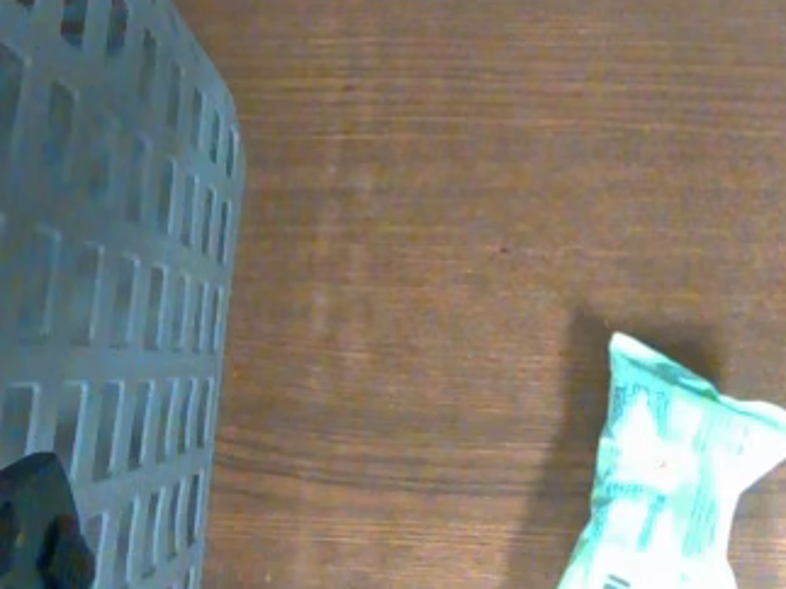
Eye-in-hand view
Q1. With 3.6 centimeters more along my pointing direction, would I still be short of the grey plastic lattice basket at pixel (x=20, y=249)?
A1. yes

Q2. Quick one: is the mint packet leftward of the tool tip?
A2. no

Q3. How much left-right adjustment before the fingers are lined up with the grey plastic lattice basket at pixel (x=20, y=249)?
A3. 10.1 centimeters to the left, roughly.

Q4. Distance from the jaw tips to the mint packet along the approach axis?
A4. 16.7 centimeters forward.

